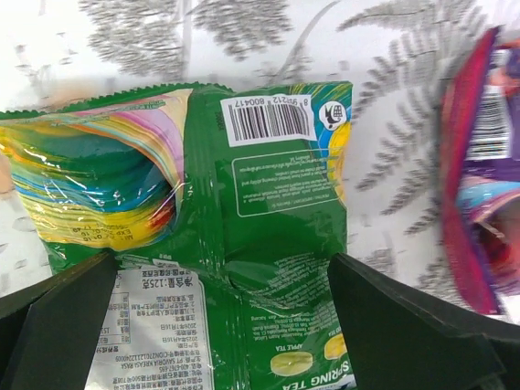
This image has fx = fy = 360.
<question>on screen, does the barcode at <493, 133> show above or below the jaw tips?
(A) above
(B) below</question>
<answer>A</answer>
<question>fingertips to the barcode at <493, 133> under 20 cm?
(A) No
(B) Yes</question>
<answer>B</answer>
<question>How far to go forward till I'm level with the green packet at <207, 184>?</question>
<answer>5 mm</answer>
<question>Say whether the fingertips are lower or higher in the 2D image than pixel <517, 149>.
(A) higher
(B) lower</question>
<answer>B</answer>
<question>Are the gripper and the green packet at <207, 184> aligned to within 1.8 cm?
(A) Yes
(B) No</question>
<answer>B</answer>
